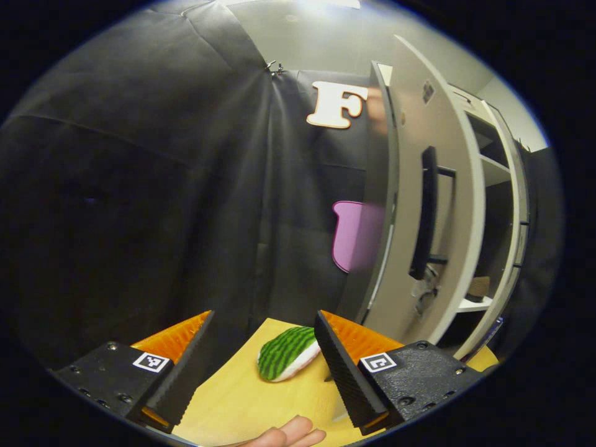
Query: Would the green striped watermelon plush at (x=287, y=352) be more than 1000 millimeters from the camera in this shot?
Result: No
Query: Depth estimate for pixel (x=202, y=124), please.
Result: 397 millimeters
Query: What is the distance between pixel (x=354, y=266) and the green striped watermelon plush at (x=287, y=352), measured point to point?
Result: 347 millimeters
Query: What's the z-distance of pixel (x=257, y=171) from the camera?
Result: 681 millimeters
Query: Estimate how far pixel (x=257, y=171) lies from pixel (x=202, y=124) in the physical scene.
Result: 307 millimeters
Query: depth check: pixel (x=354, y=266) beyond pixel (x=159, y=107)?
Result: Yes
